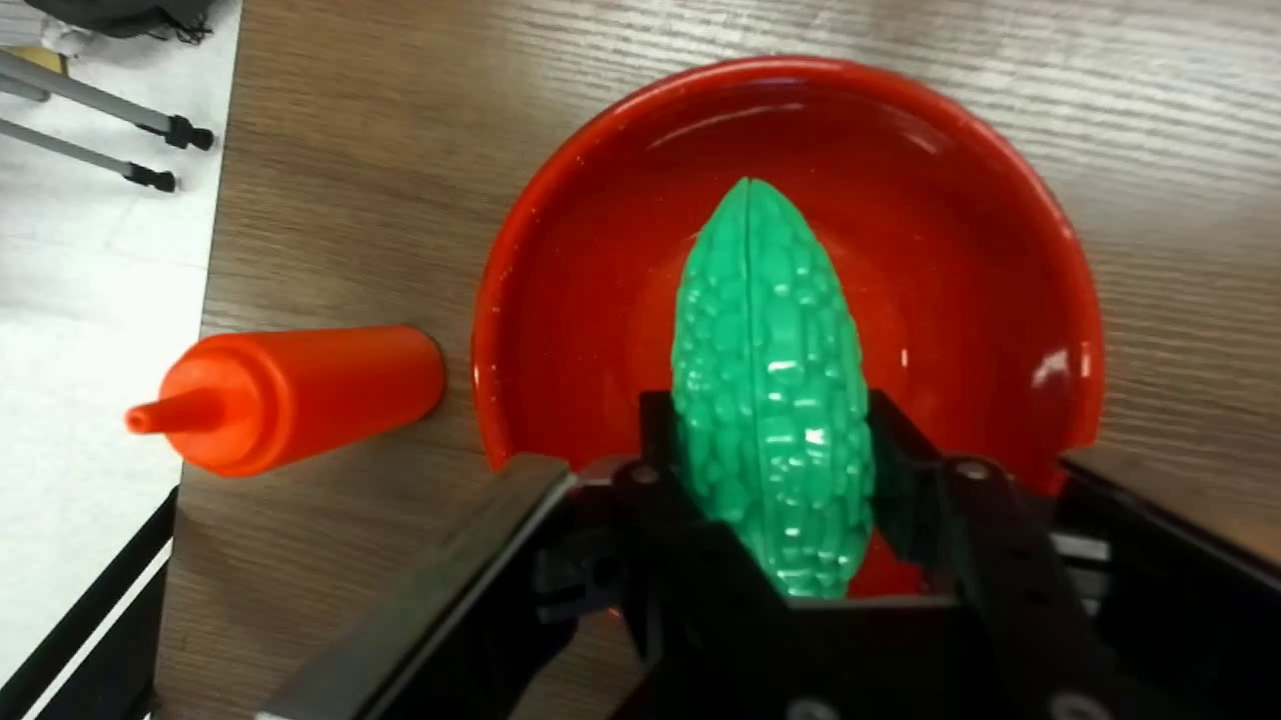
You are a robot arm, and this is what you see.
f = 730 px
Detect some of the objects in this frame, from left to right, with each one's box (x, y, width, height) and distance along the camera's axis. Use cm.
1. orange squeeze bottle: [125, 326, 319, 151], 17.0 cm
2. red bowl: [472, 57, 631, 436], 21.9 cm

